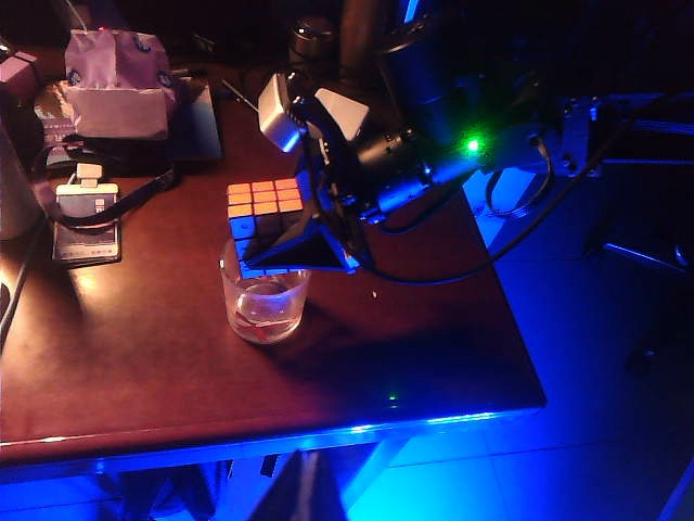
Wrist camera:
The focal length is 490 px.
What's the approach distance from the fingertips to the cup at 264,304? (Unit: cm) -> 28.8 centimeters
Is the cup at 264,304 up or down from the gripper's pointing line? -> Down
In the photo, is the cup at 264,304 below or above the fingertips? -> Above
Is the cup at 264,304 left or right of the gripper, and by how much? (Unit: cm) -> Left: 7.3 centimeters
